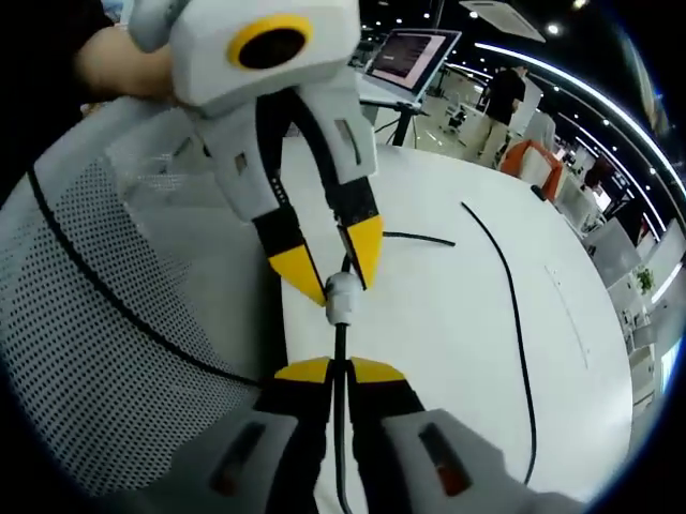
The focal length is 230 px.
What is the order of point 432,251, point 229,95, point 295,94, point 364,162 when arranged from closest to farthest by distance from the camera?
point 229,95
point 295,94
point 364,162
point 432,251

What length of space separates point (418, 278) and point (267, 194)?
0.784ft

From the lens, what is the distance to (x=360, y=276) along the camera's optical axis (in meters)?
0.137

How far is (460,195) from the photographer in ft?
1.536

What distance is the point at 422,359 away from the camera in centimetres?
22.0

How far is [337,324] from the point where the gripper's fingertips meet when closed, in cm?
2.5

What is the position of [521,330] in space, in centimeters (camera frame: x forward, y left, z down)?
(25.9, -27.8, 11.0)

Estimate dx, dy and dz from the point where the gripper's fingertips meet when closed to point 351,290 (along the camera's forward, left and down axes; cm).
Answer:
(0.6, 0.0, -4.4)

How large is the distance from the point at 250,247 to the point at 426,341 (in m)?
0.242

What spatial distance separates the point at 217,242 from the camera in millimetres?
264

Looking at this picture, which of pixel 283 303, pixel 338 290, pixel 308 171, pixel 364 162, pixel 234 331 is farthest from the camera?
pixel 308 171

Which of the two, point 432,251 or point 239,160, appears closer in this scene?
point 239,160

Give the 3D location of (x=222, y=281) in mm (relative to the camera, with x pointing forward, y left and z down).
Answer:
(233, 139, 24)

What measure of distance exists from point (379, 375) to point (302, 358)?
135 millimetres

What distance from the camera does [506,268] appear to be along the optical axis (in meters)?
0.339

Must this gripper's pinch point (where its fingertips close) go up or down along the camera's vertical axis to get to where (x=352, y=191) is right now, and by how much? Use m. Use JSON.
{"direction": "up", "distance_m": 0.098}

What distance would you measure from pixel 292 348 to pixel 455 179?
1.824 feet

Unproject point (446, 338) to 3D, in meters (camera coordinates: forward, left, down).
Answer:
(0.239, -0.123, 0.095)

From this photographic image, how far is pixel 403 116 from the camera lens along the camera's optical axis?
58.1 cm

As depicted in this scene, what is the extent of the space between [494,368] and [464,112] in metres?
4.458

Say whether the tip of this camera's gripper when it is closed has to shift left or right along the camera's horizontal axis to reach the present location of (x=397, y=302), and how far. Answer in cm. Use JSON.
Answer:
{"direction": "right", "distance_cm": 6.0}

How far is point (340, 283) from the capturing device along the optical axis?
0.432 ft

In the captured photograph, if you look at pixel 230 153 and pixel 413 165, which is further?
pixel 413 165

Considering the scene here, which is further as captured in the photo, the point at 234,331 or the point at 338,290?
the point at 234,331

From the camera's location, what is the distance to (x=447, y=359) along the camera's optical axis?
223mm

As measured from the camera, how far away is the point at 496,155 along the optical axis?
80.05 inches

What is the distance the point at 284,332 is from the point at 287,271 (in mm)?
122
